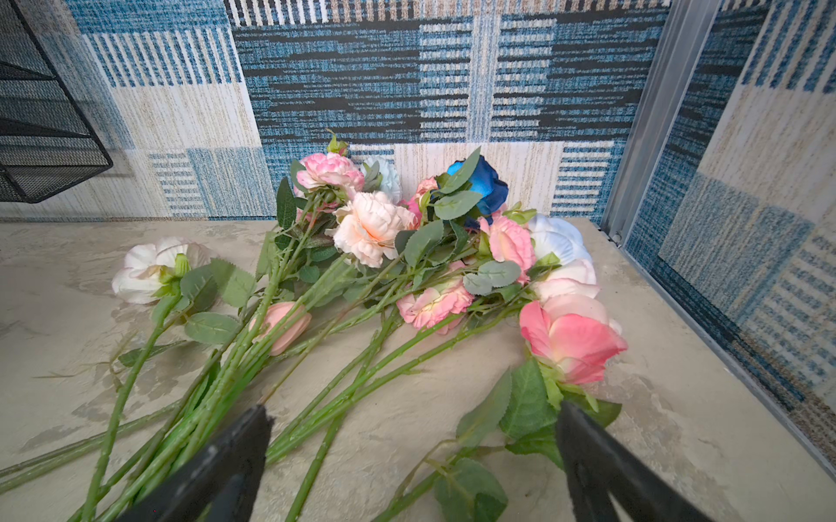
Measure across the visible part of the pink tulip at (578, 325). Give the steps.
Real span ~ 5.7 cm
Opposite edges: (547, 360), (599, 303)
Apparent span = sqrt((599 - 547)**2 + (360 - 303)**2) = 77 px
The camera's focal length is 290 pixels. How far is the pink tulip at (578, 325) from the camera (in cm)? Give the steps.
Depth = focal length * real span / apparent span = 290 * 5.7 / 77 = 21.5 cm
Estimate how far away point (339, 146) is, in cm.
41.0
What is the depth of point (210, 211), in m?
0.523
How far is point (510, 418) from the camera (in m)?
0.196
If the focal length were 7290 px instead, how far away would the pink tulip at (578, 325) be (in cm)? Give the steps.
Depth = focal length * real span / apparent span = 7290 * 5.7 / 77 = 539.6 cm
